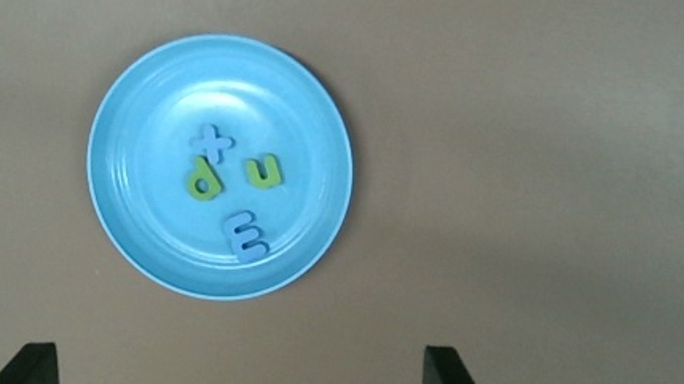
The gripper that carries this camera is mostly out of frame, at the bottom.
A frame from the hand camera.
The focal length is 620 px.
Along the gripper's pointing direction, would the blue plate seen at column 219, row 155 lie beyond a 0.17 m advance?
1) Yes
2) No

1) Yes

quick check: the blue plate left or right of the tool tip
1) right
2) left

2) left

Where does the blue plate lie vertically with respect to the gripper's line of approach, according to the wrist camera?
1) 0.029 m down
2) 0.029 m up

2) 0.029 m up

